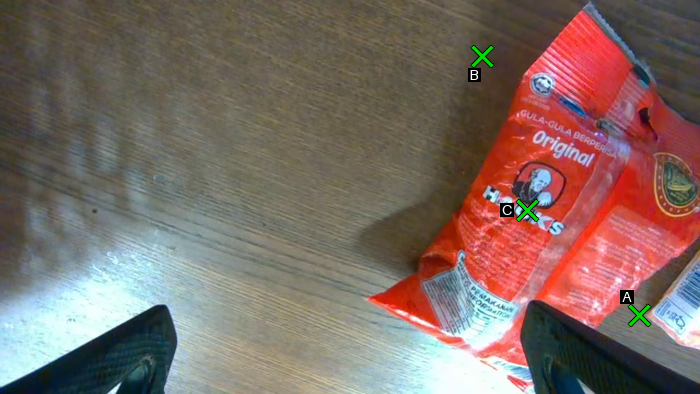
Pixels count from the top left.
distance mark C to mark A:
122 mm.
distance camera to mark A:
195 mm.
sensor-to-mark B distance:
164 mm.
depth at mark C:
140 mm.
